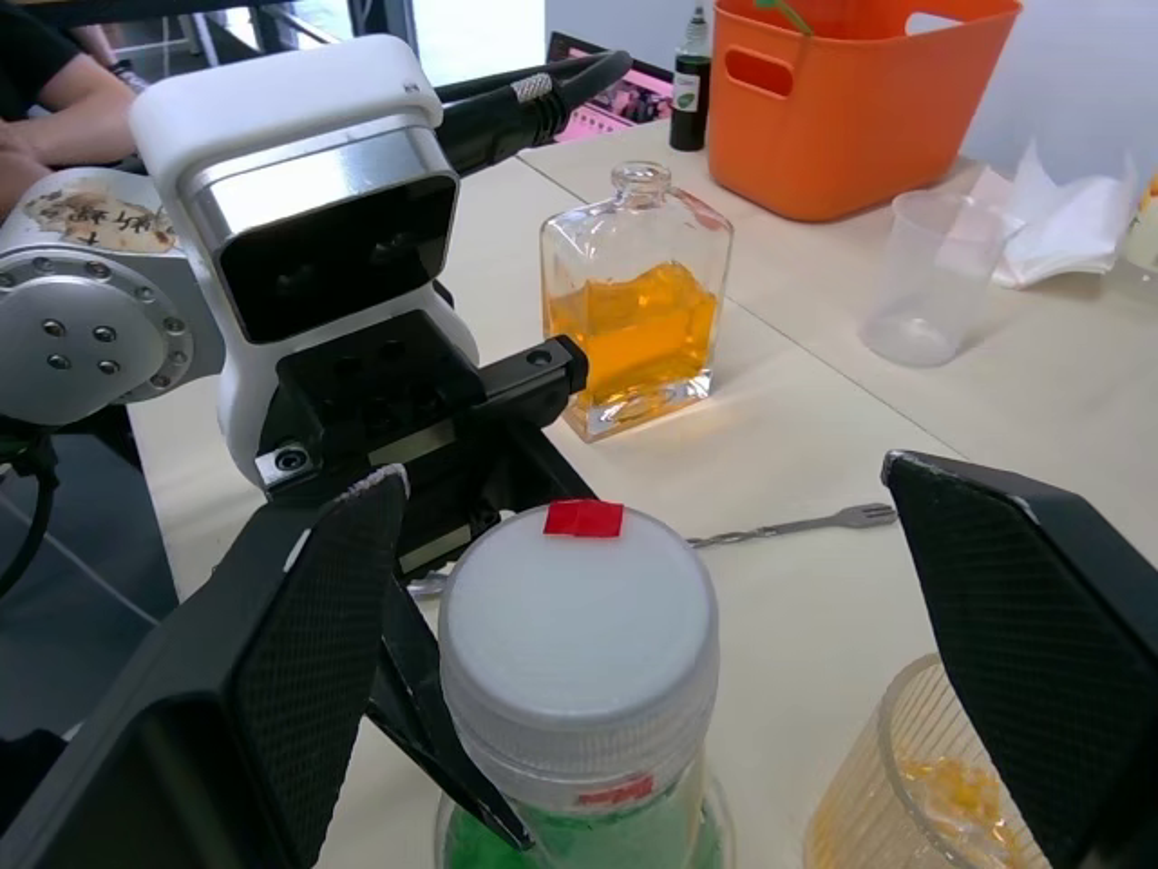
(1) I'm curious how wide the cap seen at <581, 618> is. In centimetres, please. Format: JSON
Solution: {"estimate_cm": 3.4}
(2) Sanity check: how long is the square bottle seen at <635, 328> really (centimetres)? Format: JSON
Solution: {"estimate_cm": 14.5}
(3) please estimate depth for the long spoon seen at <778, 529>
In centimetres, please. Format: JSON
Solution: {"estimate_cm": 35.8}
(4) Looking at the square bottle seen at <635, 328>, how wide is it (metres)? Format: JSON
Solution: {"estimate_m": 0.100}
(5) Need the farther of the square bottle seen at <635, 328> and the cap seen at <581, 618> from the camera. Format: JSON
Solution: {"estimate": "square bottle"}
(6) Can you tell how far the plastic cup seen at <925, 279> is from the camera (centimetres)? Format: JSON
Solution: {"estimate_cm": 43.0}
